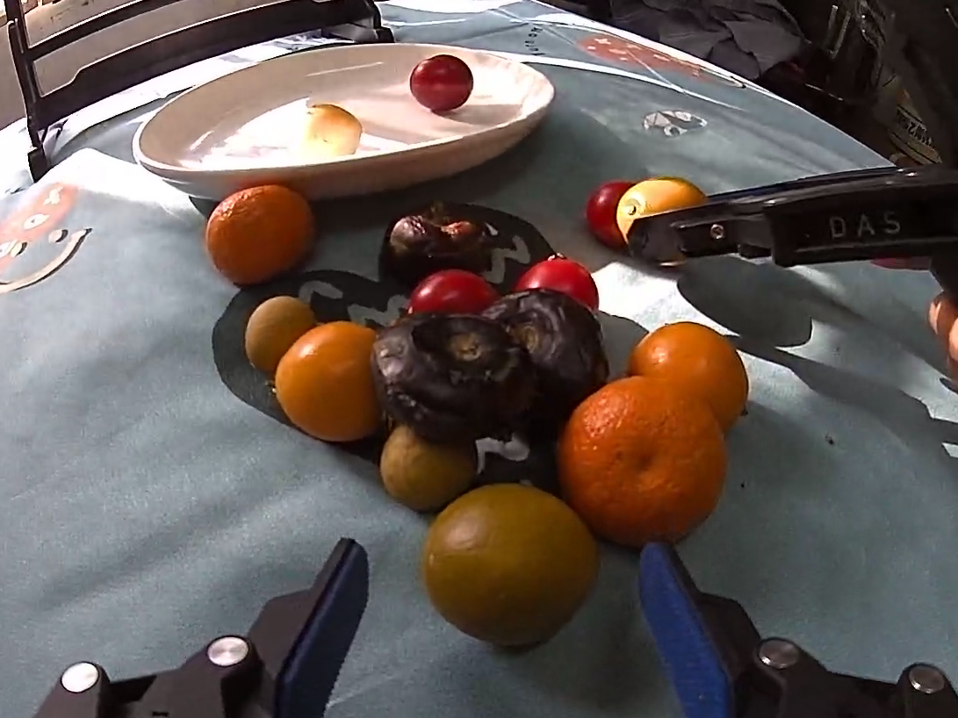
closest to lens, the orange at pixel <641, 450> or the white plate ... The orange.
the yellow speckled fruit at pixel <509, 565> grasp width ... 3.8 cm.
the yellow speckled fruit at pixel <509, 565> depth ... 11.0 cm.
